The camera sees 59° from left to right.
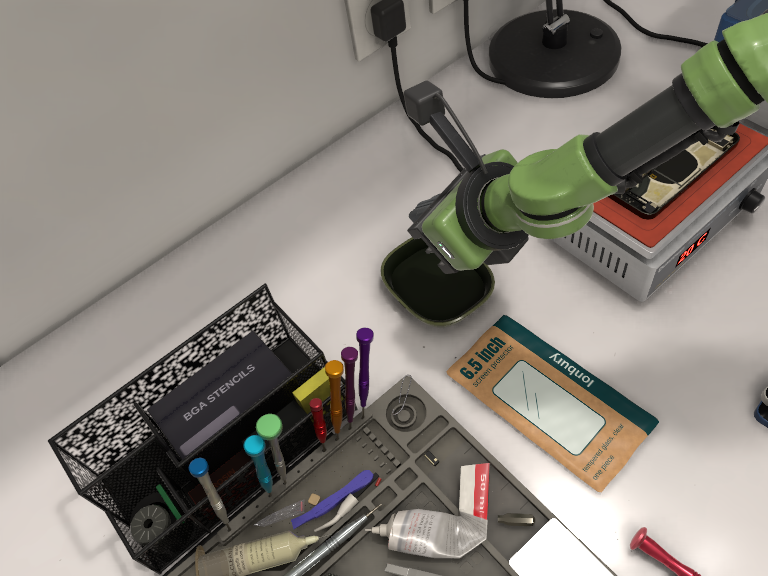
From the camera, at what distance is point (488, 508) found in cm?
56.2

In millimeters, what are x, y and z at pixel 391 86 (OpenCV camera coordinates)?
(10, -259, 866)

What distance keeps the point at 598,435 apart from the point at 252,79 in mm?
496

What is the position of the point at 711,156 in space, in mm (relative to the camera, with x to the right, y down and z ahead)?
(319, -128, 655)

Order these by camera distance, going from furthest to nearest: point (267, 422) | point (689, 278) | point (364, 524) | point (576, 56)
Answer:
1. point (576, 56)
2. point (689, 278)
3. point (364, 524)
4. point (267, 422)

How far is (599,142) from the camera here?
1.421 feet

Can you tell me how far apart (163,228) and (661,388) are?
543 millimetres

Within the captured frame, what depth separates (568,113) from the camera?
2.711 ft

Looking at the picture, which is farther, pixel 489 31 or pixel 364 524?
pixel 489 31

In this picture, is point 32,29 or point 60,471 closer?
point 32,29

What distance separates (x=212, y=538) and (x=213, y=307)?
0.809 feet

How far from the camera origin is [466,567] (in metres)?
0.539

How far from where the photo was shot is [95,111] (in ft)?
2.037

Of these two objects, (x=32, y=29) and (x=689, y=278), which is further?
(x=689, y=278)

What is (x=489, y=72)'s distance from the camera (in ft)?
2.917

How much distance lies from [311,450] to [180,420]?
119 mm

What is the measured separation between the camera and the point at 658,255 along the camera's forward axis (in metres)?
0.619

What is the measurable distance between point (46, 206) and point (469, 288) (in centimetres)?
42.2

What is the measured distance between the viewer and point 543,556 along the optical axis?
1.740 ft

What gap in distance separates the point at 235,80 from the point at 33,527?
471 mm

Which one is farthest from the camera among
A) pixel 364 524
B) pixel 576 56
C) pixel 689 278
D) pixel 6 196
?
pixel 576 56

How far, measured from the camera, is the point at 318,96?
0.793 metres

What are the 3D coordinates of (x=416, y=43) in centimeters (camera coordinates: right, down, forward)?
(4.1, -30.9, 85.0)
